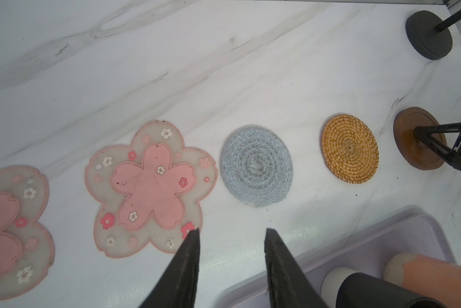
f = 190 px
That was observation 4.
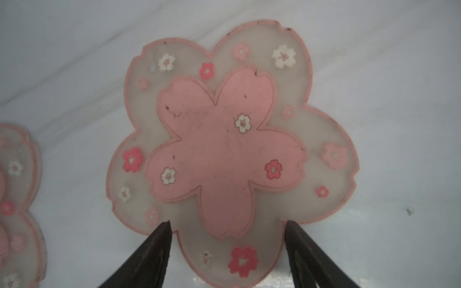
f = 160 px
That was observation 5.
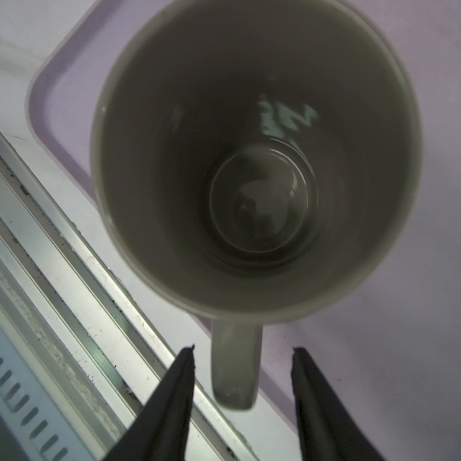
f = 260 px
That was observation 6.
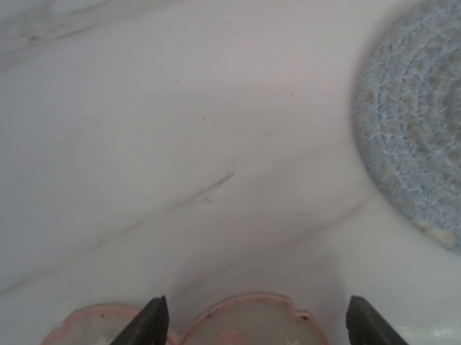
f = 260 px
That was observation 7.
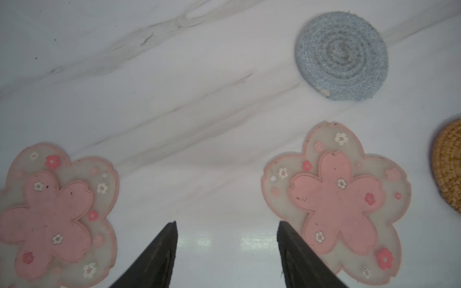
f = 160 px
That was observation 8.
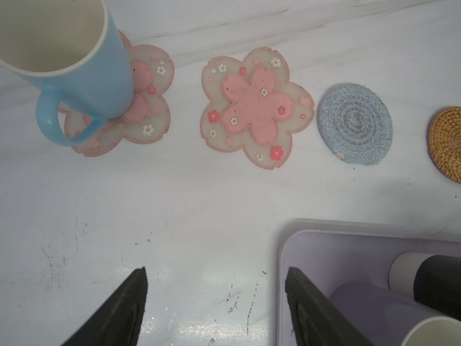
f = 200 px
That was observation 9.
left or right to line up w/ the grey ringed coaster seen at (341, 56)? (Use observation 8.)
Right.
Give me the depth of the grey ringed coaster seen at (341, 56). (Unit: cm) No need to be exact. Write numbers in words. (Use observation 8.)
Nineteen centimetres.
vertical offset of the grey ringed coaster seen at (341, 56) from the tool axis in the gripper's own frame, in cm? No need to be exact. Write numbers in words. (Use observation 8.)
Eight centimetres up.
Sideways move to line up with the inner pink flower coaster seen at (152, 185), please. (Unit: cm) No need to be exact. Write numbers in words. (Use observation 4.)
Ten centimetres to the left.
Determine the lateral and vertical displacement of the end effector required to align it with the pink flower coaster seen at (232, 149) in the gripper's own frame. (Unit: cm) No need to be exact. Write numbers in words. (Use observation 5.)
Zero centimetres to the right / four centimetres up.
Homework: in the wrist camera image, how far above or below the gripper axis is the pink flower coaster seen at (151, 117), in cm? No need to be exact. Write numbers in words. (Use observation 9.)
Three centimetres up.
